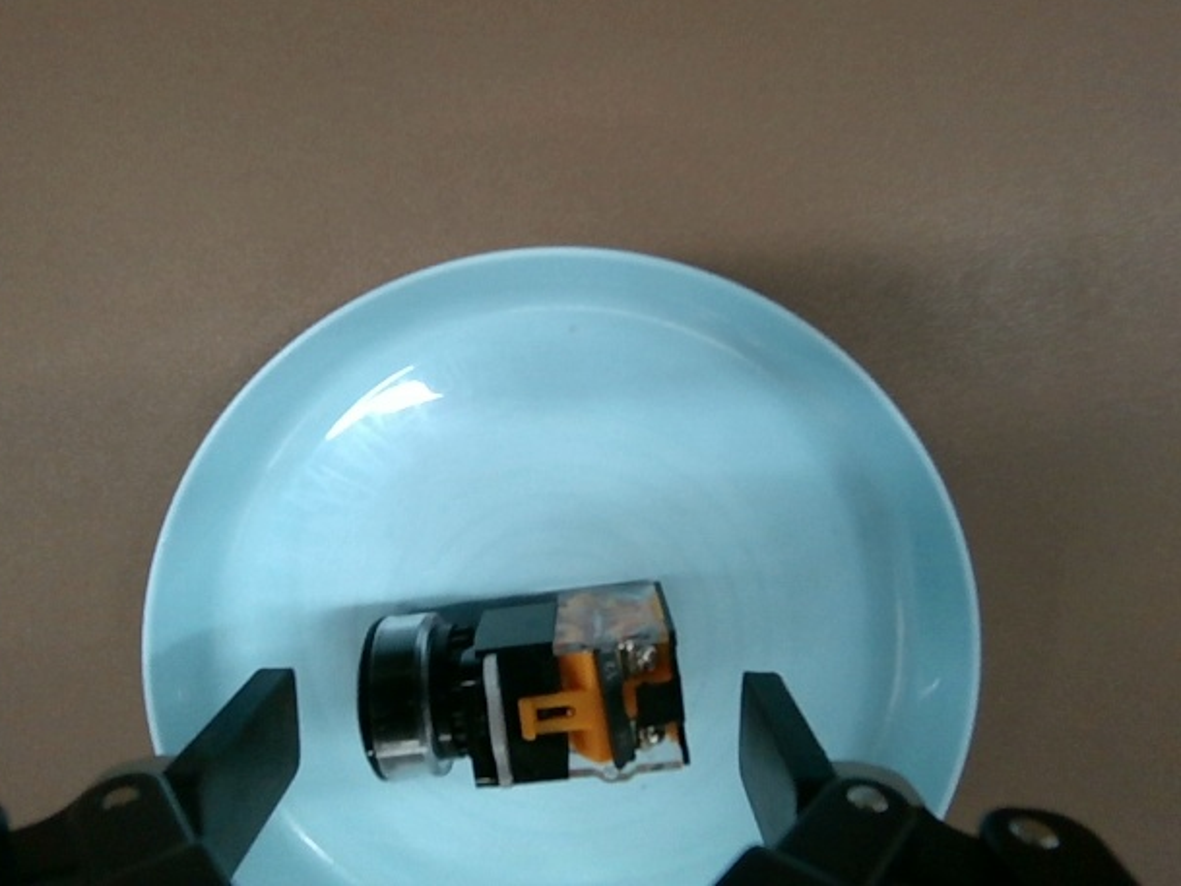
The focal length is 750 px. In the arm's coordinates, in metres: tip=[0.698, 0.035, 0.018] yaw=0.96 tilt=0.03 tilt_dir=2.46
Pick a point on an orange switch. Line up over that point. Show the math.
Orange switch: at (524, 706)
Spot straight below the gripper: (519, 713)
Offset right in the image ≈ 0.003 m
Offset up in the image ≈ 0.007 m
Image right, in the arm's axes = (cos(yaw), sin(yaw)) = (cos(0.96), sin(0.96)) = (0.574, 0.819)
Image up, in the arm's axes = (-sin(yaw), cos(yaw)) = (-0.819, 0.574)
Move = offset right * image right + offset up * image up = 0.003 * (0.574, 0.819) + 0.007 * (-0.819, 0.574) = (-0.004, 0.006) m
Goal = tip + move = (0.698, 0.035) + (-0.004, 0.006) = (0.694, 0.041) m
Length of the move = sqrt((-0.004)^2 + 0.006^2) = 0.007 m
Lined up before the move (within 0.02 m)? 0.007 < 0.02, so yes
